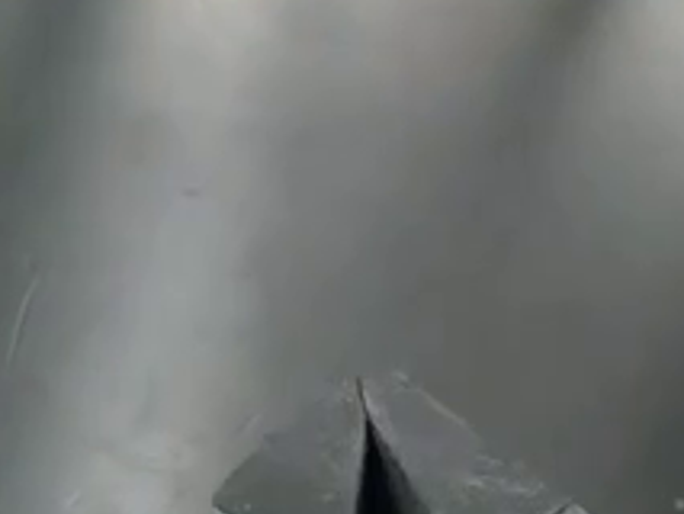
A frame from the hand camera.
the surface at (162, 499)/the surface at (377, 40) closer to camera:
The surface at (162, 499)
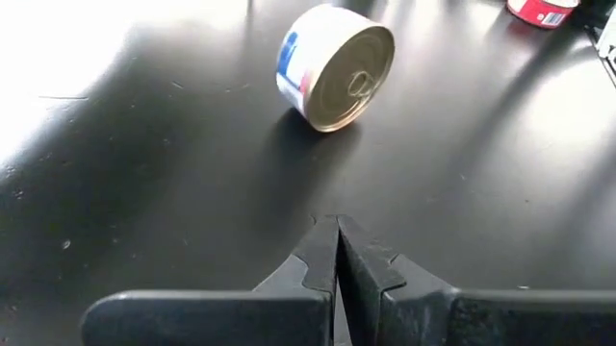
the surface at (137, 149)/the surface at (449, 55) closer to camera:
The surface at (137, 149)
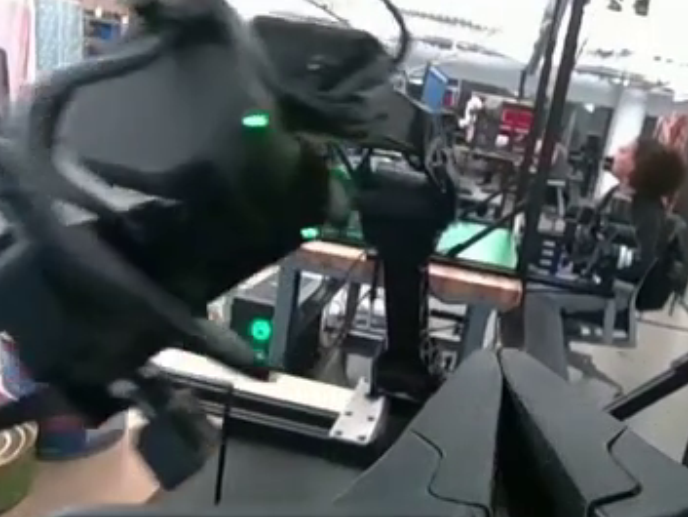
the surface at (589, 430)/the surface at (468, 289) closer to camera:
The surface at (589, 430)
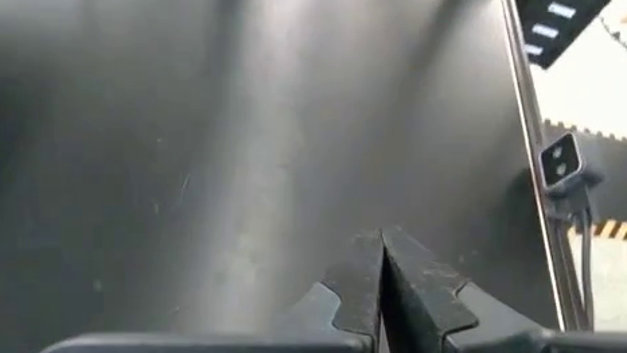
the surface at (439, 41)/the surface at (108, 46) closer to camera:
The surface at (108, 46)
